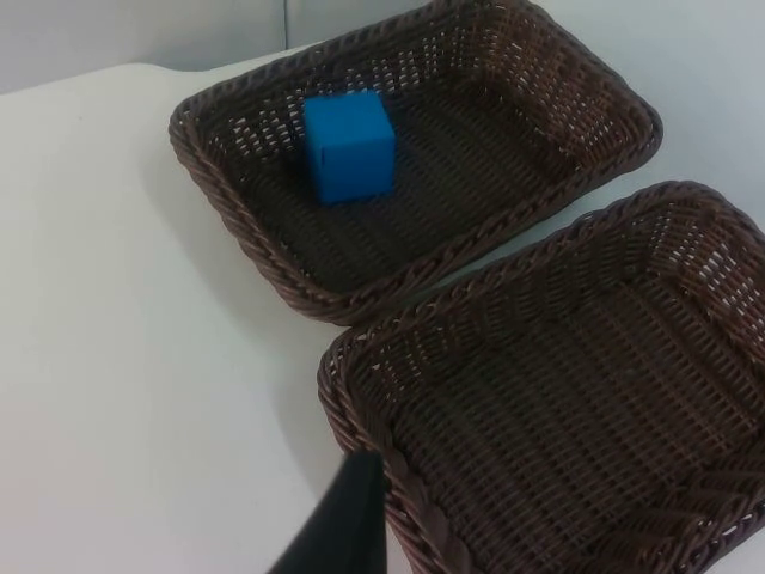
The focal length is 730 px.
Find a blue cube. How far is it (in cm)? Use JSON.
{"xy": [349, 130], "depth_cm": 46.8}
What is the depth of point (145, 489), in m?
0.409
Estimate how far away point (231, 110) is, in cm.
48.1
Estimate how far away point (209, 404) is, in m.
0.439
